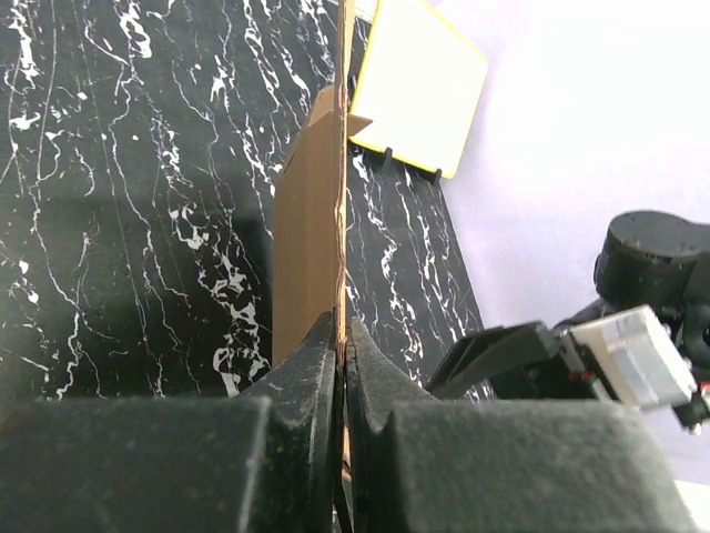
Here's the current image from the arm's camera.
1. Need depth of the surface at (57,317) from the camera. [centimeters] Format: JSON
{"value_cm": 29.8}
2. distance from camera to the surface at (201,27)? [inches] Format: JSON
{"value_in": 18.6}
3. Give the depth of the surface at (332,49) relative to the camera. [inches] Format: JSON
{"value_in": 25.9}
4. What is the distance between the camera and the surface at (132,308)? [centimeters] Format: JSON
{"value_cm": 33.8}
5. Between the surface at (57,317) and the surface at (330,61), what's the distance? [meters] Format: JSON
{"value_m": 0.518}
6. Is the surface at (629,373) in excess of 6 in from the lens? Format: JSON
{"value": true}
